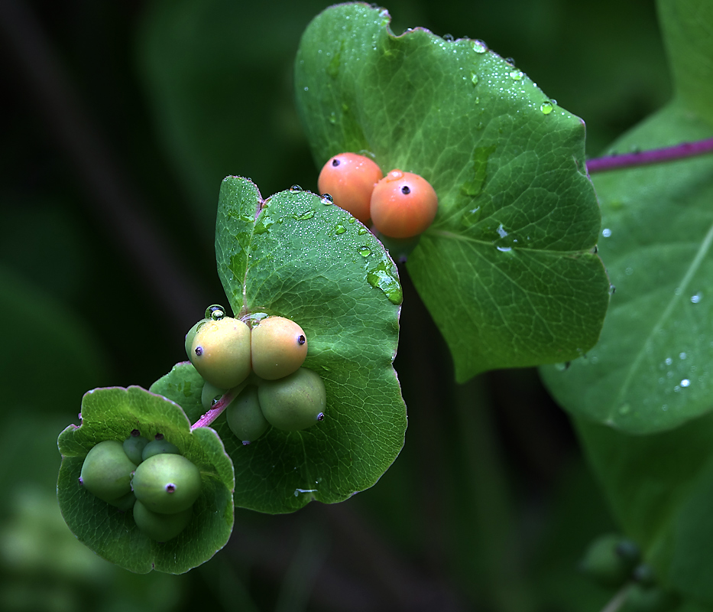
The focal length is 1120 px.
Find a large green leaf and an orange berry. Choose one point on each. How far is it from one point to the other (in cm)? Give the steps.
Large green leaf: at (335, 328), depth ≈ 13.4 cm
Orange berry: at (350, 182), depth ≈ 14.8 cm
Offset across the image ≈ 1.9 cm
Depth offset = 14.8 - 13.4 = 1.4 cm
Total distance = √(offset across the image² + depth offset²) = √(1.9² + 1.4²) = 2.4 cm
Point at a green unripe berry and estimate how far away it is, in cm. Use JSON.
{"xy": [222, 352], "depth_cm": 12.7}
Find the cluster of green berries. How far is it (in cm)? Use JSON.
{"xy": [260, 369], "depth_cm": 12.8}
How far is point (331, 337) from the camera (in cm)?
13.4
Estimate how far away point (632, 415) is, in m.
0.18
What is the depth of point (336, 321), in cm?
13.4
